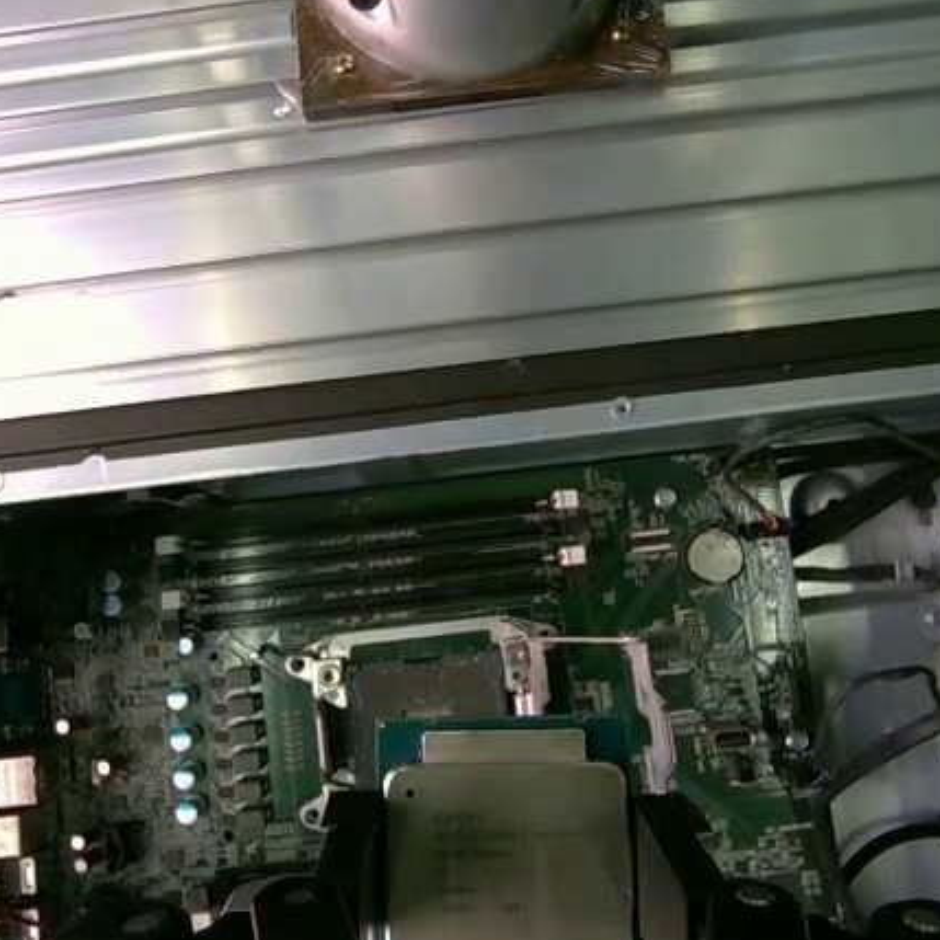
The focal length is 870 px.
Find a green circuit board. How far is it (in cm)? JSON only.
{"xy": [215, 590], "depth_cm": 33.0}
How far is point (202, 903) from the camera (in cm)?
31.4
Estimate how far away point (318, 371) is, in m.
0.37
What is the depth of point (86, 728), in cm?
32.8
